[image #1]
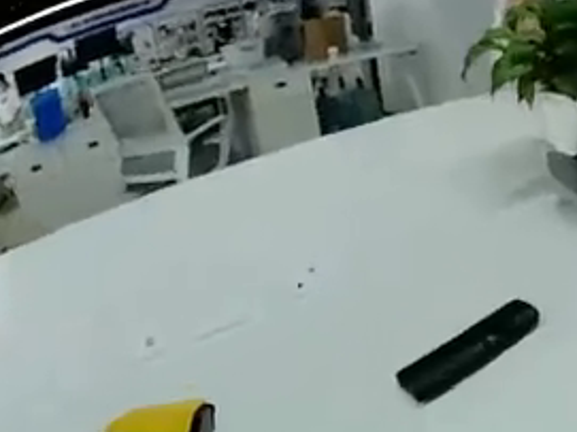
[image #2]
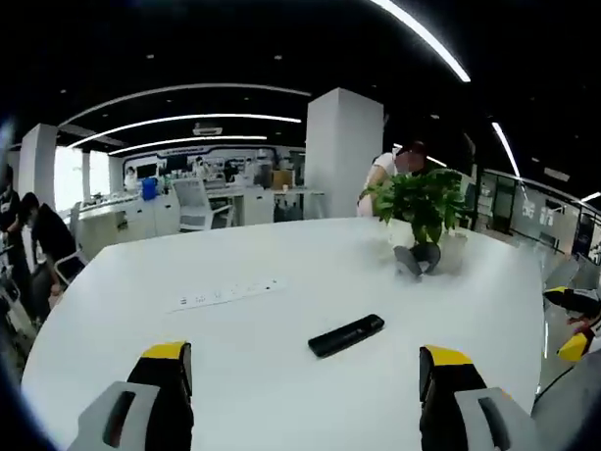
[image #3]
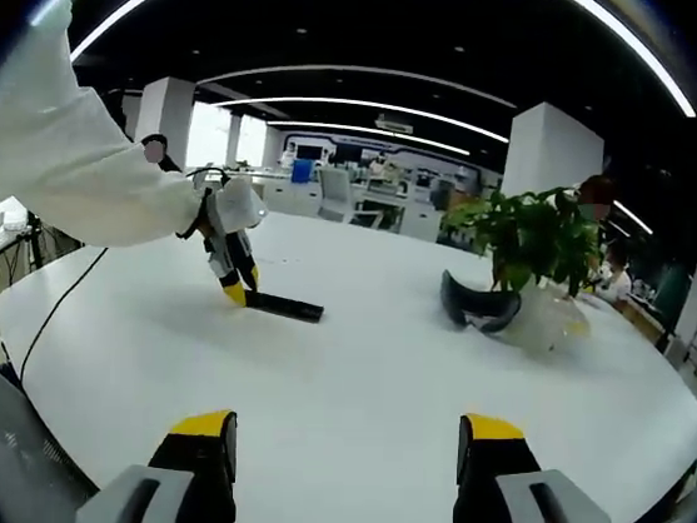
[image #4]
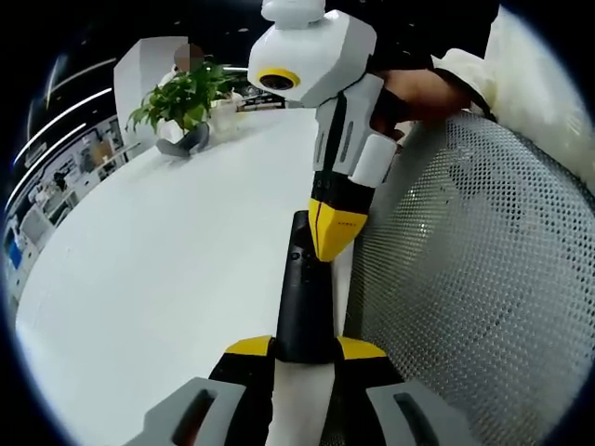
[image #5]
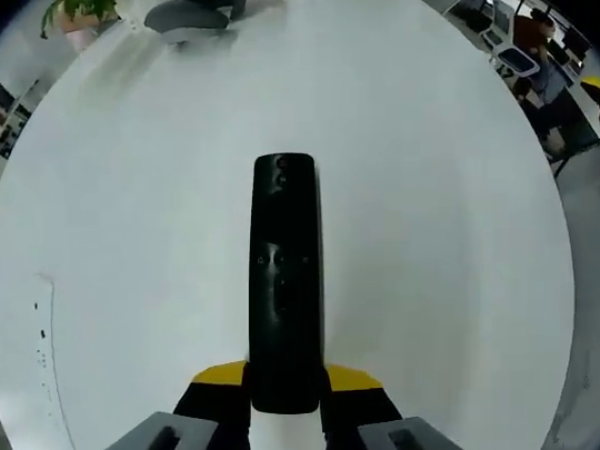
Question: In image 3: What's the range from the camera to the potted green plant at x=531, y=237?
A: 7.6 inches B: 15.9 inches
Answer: B

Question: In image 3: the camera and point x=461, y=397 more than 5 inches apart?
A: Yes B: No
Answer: A

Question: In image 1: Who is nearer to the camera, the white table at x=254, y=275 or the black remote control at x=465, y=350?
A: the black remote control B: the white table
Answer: A

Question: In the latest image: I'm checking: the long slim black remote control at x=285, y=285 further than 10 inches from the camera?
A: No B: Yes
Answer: A

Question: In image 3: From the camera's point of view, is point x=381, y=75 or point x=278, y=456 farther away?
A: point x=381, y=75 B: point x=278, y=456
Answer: A

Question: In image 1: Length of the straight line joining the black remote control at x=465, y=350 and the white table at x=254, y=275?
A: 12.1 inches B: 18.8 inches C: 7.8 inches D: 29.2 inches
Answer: A

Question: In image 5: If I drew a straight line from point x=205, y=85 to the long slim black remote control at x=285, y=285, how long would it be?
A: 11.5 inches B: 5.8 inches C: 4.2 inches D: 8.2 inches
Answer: D

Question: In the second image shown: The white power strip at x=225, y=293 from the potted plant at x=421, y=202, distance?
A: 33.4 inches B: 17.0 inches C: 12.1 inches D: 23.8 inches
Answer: D

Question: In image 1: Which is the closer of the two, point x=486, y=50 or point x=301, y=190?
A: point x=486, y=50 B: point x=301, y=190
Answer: A

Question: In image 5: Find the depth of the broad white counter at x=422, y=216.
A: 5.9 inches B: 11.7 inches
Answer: A

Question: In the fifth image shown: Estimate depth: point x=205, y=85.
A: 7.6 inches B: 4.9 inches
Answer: A

